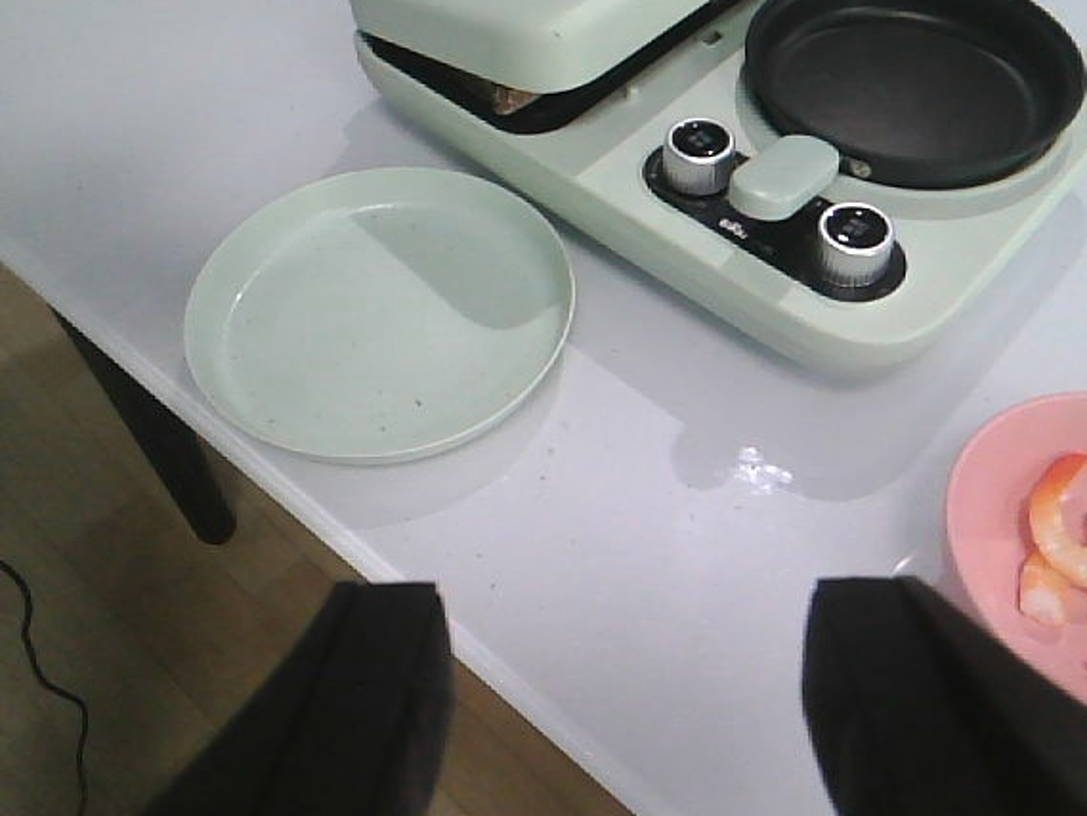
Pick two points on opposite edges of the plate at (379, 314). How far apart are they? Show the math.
True span ≈ 18.3 cm
Edges: (186, 316), (570, 316)
Apparent span = 570 − 186 = 384 px
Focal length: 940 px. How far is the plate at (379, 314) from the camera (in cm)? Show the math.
Depth = focal length × true span ÷ apparent span = 940 × 18.3 ÷ 384 = 44.8 cm
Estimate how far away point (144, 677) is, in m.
1.22
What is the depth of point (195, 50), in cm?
61.0
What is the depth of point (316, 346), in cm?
46.0
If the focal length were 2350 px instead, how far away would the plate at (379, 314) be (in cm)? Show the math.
Depth = focal length × true span ÷ apparent span = 2350 × 18.3 ÷ 384 = 112.0 cm
